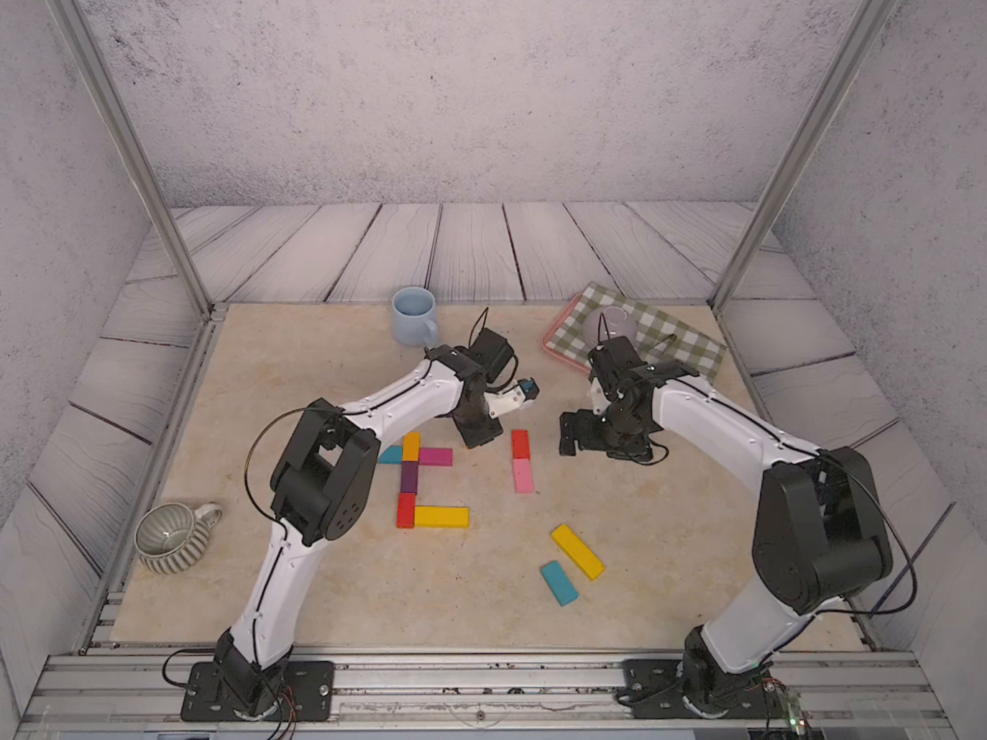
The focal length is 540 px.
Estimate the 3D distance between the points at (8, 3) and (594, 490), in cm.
111.7
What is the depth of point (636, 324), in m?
1.158
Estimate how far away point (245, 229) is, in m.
1.127
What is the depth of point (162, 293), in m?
1.097
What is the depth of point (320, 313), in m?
1.234
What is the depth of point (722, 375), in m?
1.110
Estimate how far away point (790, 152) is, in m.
0.980
